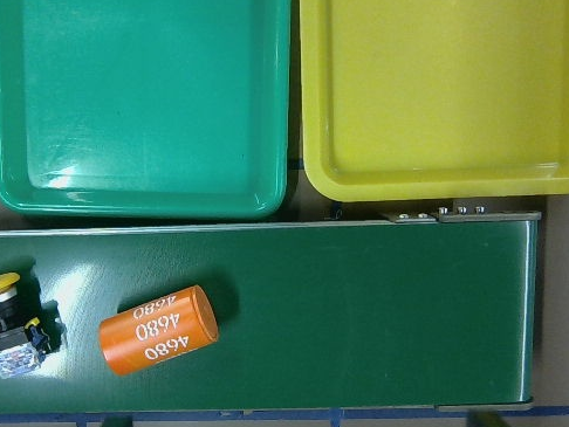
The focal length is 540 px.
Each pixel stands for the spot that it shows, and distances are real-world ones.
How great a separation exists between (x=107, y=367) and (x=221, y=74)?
0.266 m

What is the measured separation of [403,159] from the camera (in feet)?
1.607

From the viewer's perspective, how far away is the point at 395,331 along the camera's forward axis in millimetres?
437

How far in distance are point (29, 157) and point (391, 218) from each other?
318mm

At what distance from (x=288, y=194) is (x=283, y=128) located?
2.47 inches

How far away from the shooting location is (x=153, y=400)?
43.9 centimetres

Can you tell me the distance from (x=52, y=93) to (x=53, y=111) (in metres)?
0.016

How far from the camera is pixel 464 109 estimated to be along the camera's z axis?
487mm

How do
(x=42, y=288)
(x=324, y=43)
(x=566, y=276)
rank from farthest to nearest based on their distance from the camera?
(x=566, y=276), (x=324, y=43), (x=42, y=288)

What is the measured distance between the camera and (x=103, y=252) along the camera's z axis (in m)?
0.422

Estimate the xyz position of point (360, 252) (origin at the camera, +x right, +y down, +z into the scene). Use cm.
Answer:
(5.9, 3.0, 42.8)

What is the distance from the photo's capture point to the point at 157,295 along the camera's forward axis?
43.0 centimetres

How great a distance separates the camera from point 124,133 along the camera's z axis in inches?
18.82

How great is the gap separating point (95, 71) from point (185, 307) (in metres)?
0.225

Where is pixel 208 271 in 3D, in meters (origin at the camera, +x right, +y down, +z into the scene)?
(-0.060, 0.046, 0.427)

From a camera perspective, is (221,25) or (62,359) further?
(221,25)

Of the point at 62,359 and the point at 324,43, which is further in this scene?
the point at 324,43

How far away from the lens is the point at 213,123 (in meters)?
0.480

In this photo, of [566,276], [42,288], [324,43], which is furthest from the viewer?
[566,276]

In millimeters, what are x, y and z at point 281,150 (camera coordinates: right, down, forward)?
(-3, -53, 463)

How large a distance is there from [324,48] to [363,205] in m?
0.139

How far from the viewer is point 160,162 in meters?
0.482

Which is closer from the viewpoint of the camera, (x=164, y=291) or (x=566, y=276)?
(x=164, y=291)
